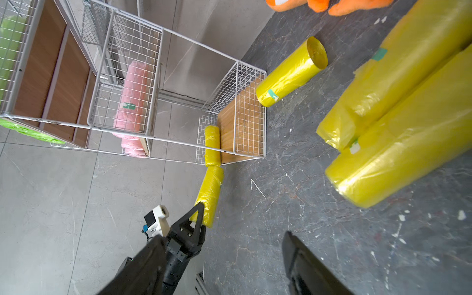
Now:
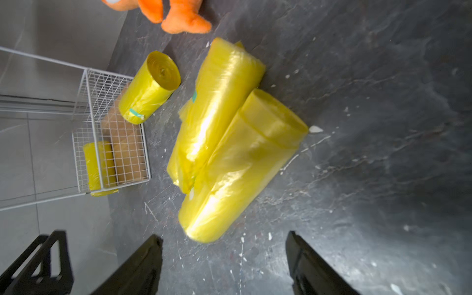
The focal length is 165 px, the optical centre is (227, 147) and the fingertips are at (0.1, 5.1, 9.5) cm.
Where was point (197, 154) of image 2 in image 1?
[369, 110]
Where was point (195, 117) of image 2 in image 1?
[378, 73]
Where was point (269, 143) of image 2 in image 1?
out of view
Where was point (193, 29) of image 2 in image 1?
[371, 5]
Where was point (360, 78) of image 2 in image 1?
out of view
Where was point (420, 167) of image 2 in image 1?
out of view
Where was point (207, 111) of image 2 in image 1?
[401, 63]
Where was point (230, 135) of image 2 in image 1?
[445, 75]
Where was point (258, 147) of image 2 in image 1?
out of view
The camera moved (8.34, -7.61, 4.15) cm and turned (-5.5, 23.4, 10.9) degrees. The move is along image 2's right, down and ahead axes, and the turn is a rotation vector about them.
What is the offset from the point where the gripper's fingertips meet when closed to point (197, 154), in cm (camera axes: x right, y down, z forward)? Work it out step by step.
Match in image 1: (369, 110)
Lens distortion: small
Corrected for the turn = (369, 110) rotated by (5.5, -23.4, -10.9) degrees = (272, 86)
Shift in x = 272 - 197 = 75 px
Pixels from centre = 272 - 227 = 45 px
Depth = (focal length * move right - pixels from centre * move ahead) / shift = (165 * 8.34 - 45 * 4.15) / 75 = (1376.1 - 186.75) / 75 = 1189.35 / 75 = 15.9 cm
Right of the camera = (x - centre x) * depth / focal length = (197 - 227) * 15.9 / 165 = -2.9 cm
Down from the camera = (y - centre y) * depth / focal length = (154 - 147) * 15.9 / 165 = 0.7 cm
Offset = (right, down, depth) - fingertips = (-2.9, 0.7, 15.9) - (0.1, 5.1, 9.5) = (-3.0, -4.4, 6.4) cm
Between the fingers? no
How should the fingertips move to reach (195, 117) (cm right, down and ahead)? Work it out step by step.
Match in image 1: (378, 73)
Lens distortion: small
Corrected for the turn = (378, 73) rotated by (5.5, -23.4, -10.9) degrees = (274, 54)
Shift in x = 274 - 195 = 79 px
Pixels from centre = 274 - 227 = 47 px
Depth = (focal length * move right - pixels from centre * move ahead) / shift = (165 * 8.34 - 47 * 4.15) / 79 = (1376.1 - 195.05) / 79 = 1181.05 / 79 = 14.9 cm
Right of the camera: about -2.9 cm
Down from the camera: about -2.5 cm
Offset = (right, down, depth) - fingertips = (-2.9, -2.5, 14.9) - (0.1, 5.1, 9.5) = (-3.0, -7.6, 5.4) cm
Between the fingers? no
